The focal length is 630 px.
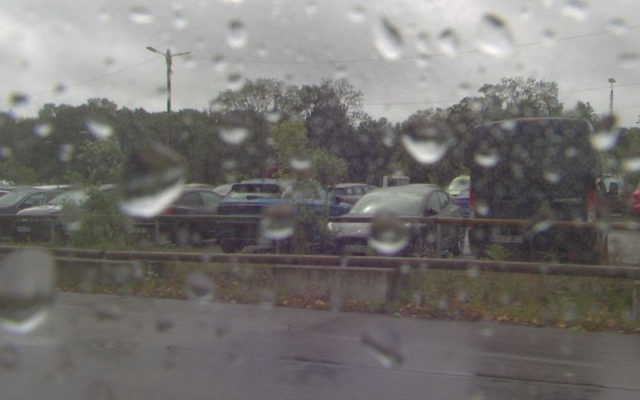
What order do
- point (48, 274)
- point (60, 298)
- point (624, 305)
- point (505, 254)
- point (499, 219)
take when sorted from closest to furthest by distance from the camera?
point (624, 305) < point (505, 254) < point (60, 298) < point (499, 219) < point (48, 274)

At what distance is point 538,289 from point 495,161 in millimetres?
3494

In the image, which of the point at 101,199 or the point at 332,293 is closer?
the point at 332,293

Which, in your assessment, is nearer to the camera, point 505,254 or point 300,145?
point 505,254

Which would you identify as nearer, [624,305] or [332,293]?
[624,305]

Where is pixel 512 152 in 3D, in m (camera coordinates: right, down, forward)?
(3.04, -0.72, 9.91)

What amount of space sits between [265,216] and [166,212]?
12.2ft

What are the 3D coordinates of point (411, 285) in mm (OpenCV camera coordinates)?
(1105, 988, 7584)

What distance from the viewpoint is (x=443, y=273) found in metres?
7.76

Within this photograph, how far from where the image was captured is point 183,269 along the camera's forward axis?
350 inches

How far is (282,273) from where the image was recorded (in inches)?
311

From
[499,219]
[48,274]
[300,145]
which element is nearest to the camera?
[499,219]

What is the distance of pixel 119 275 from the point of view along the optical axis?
362 inches

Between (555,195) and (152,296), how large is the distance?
6.05 metres

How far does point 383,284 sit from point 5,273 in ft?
21.0

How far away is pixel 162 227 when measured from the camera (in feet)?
46.7

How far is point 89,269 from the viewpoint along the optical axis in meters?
9.50

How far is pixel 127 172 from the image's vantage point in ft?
44.2

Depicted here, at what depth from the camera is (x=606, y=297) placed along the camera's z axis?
23.1ft

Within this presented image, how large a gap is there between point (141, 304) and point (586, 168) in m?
6.67

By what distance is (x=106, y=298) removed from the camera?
840 cm

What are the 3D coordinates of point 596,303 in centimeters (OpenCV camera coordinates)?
(267, 96, 607)

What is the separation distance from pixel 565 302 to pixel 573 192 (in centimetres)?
345
